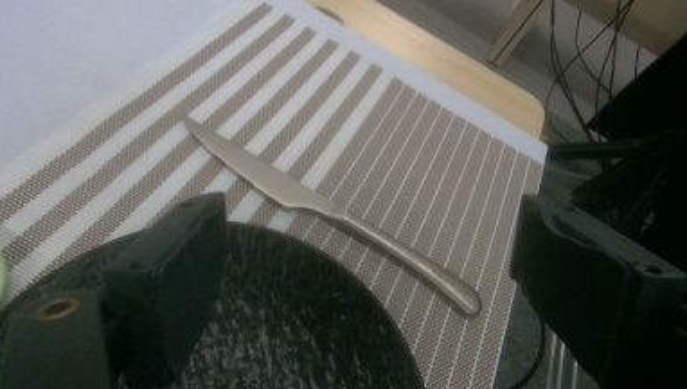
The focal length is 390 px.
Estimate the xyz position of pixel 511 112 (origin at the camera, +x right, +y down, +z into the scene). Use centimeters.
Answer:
(16.9, -8.3, 39.5)

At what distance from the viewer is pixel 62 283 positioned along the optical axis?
174 millimetres

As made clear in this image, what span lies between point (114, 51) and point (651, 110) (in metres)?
1.438

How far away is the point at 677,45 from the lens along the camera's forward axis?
43.64 inches

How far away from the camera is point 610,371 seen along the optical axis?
7.1 centimetres

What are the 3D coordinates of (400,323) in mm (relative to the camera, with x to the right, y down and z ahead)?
(33, 76, 234)

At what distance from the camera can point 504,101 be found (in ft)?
1.307

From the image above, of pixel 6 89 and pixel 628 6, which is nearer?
pixel 6 89

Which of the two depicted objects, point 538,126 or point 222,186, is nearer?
point 222,186

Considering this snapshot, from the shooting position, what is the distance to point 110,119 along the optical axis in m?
0.247

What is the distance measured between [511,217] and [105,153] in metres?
0.287

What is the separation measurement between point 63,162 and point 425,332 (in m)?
0.236

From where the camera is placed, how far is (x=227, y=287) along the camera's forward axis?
203 millimetres

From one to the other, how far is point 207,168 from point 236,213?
37 mm

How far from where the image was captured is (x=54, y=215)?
8.20 inches

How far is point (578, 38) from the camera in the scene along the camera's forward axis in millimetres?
1659

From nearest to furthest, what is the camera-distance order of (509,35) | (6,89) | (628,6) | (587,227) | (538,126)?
(587,227) < (6,89) < (538,126) < (628,6) < (509,35)
